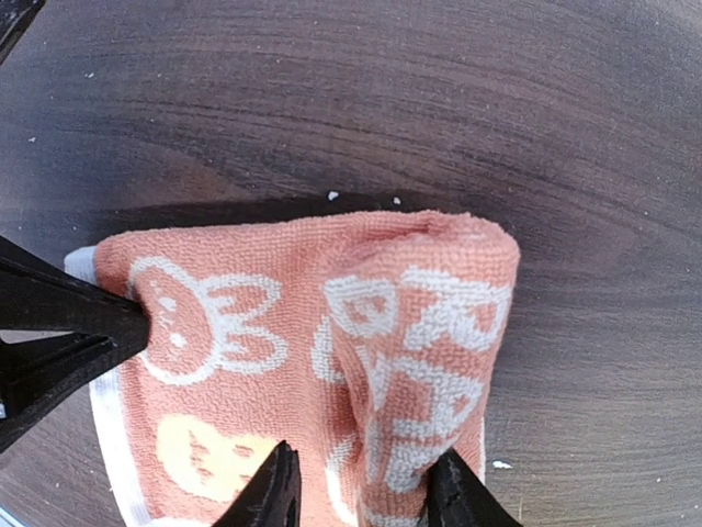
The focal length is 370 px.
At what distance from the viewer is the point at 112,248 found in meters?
0.12

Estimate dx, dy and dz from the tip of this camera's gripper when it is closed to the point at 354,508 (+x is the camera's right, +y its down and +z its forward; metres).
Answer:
(-0.002, 0.031, 0.018)

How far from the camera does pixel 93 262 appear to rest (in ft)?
0.38

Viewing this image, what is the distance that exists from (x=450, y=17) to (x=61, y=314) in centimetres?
16.6

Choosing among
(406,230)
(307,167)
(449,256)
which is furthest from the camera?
(307,167)

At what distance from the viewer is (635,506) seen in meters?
0.13

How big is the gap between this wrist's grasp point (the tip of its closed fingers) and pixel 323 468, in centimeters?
2.9

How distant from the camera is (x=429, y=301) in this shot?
0.260ft

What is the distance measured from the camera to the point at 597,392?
12.3 centimetres

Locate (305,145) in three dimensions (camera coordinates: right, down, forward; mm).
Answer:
(-18, -40, 123)

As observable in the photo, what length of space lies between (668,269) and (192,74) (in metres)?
0.21

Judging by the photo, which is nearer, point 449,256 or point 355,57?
point 449,256

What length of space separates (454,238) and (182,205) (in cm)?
10.0

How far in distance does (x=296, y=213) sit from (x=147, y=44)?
0.340ft

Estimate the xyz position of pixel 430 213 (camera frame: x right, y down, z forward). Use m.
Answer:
(0.021, -0.014, 0.106)

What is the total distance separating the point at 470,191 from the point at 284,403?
9.5 centimetres

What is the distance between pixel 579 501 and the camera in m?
0.13

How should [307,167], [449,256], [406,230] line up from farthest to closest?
[307,167] → [406,230] → [449,256]

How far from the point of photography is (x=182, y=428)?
124 millimetres

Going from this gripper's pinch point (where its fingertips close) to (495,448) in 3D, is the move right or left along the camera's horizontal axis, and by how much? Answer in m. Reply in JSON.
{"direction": "right", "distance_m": 0.053}

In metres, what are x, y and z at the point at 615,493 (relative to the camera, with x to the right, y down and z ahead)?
(0.127, 0.114, 0.126)

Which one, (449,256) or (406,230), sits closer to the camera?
(449,256)

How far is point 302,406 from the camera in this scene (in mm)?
115

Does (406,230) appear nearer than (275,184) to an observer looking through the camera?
Yes

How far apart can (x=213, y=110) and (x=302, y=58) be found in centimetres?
3.8

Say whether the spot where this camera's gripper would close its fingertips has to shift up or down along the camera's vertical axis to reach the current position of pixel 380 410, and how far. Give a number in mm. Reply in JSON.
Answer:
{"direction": "up", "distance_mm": 20}

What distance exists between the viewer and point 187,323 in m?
0.12
